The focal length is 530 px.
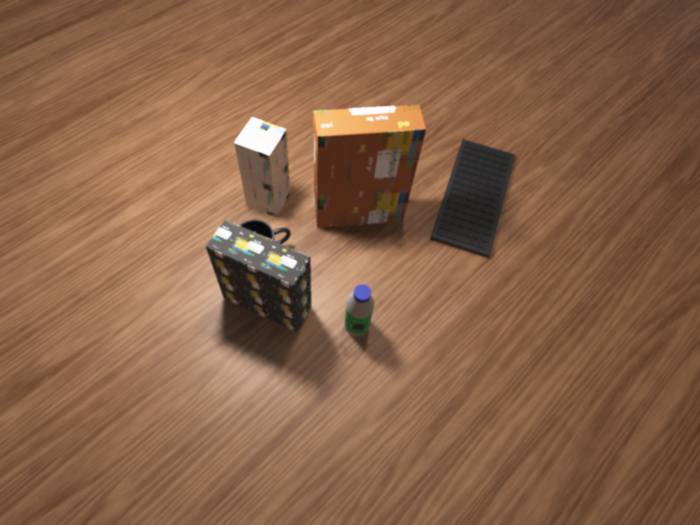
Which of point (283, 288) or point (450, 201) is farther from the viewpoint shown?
point (450, 201)

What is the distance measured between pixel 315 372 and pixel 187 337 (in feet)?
0.827

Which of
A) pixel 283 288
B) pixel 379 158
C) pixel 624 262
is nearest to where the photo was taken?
pixel 283 288

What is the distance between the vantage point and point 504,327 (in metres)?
1.049

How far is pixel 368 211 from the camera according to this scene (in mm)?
1111

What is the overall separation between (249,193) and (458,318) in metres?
0.500

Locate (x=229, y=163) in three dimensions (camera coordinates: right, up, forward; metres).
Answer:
(-0.276, 0.228, 1.216)

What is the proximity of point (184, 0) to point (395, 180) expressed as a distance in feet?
3.048

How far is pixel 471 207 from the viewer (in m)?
1.173

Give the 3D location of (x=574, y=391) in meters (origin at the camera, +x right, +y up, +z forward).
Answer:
(0.421, -0.242, 0.992)

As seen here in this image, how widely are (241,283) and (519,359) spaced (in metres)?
0.546

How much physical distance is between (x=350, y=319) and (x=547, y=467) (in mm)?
428

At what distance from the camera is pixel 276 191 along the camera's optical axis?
1.083m

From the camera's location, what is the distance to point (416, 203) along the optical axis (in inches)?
46.79

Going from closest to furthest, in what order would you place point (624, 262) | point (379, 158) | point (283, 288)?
1. point (283, 288)
2. point (379, 158)
3. point (624, 262)

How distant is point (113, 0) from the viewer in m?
1.479

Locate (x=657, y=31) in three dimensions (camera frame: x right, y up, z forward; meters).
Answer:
(0.898, 0.673, 1.545)

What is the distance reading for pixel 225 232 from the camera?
893 millimetres

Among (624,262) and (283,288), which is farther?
(624,262)

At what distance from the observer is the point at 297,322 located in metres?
0.984

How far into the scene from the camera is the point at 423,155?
1260 mm

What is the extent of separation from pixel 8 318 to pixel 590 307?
1.141 metres
